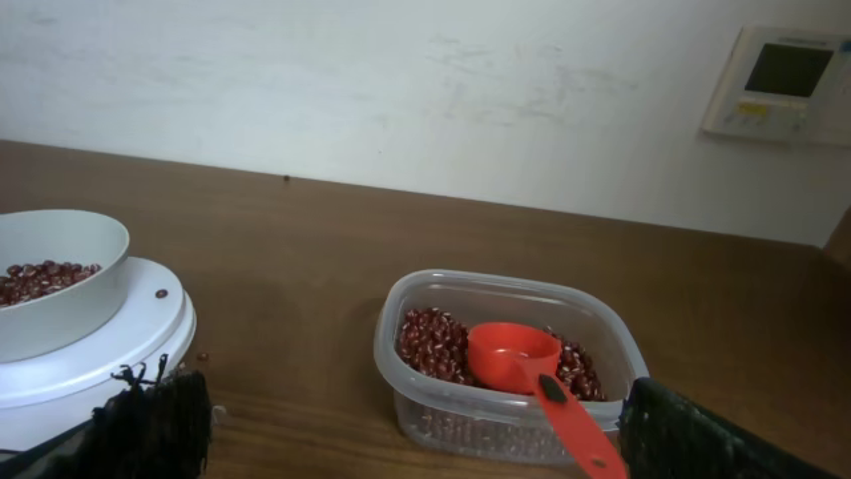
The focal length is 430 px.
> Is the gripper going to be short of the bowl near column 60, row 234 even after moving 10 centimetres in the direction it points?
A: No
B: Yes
B
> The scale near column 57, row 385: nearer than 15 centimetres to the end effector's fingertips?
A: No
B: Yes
A
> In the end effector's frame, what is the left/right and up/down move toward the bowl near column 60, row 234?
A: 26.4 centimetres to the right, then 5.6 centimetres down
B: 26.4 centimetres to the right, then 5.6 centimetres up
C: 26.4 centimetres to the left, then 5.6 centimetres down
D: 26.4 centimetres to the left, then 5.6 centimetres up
C
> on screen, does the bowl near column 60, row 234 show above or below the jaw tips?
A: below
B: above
B
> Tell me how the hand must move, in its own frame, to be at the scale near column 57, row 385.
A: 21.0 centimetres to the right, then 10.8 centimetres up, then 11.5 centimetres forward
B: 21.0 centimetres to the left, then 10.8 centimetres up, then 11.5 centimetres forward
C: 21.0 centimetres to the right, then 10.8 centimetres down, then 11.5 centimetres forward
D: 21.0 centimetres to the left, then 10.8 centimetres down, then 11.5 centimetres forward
D
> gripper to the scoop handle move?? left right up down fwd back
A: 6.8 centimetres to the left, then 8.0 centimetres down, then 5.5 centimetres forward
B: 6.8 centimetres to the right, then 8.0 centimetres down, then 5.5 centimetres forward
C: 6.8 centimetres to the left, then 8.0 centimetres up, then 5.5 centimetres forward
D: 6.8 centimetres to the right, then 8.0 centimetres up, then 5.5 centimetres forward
B
